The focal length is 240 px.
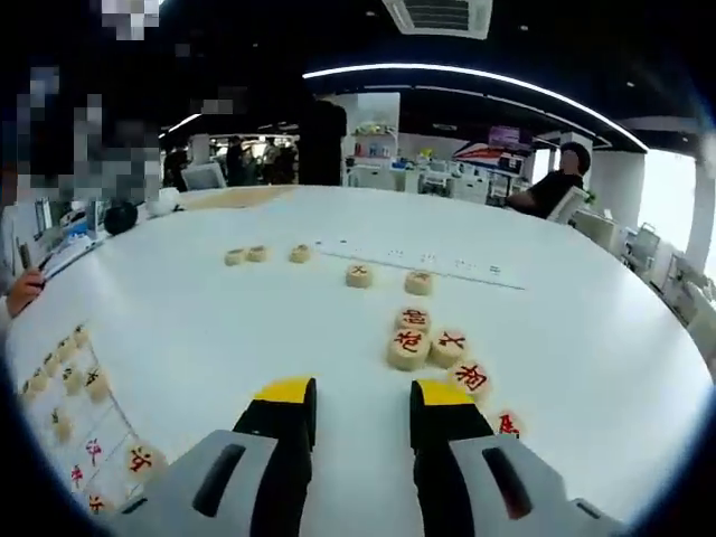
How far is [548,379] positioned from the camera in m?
0.111

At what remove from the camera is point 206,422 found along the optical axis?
0.286 ft

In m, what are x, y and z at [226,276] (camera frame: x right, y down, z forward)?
(-0.148, 0.007, 0.229)

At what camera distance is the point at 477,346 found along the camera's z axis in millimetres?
149

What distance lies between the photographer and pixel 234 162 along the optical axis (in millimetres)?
4064

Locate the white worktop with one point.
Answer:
(225, 326)

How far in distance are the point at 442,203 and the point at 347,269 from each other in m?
0.511

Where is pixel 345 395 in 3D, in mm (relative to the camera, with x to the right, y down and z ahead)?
(-9, 68, 117)

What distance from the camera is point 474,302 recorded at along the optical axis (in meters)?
0.199

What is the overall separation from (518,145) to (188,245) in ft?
10.176

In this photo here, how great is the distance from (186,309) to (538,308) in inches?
13.37

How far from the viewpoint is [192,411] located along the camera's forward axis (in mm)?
90

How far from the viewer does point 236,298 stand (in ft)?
0.639

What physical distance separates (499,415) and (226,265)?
0.970ft

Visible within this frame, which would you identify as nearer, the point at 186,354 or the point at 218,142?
the point at 186,354

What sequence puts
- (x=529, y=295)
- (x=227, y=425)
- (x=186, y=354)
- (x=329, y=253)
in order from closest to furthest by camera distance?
(x=227, y=425)
(x=186, y=354)
(x=529, y=295)
(x=329, y=253)

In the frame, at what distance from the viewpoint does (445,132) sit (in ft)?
13.786
